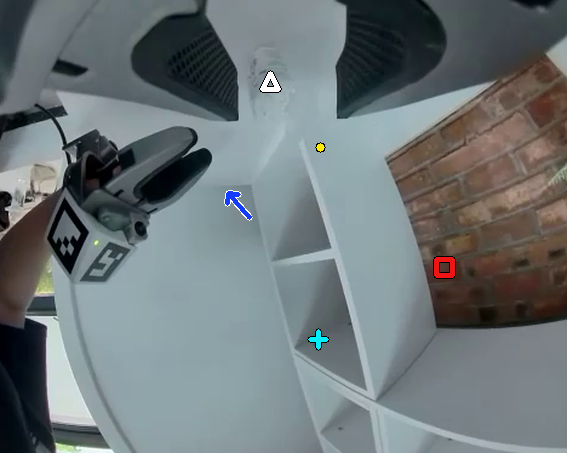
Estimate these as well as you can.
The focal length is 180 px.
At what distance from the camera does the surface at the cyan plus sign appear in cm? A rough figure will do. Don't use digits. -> forty-seven centimetres
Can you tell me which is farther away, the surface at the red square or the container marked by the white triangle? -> the surface at the red square
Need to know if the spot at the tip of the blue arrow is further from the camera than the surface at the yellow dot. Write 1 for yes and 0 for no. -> 1
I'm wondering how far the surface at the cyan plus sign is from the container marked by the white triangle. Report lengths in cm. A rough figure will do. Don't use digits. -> fifty-seven centimetres
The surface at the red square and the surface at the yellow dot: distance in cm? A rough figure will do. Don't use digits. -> forty-one centimetres
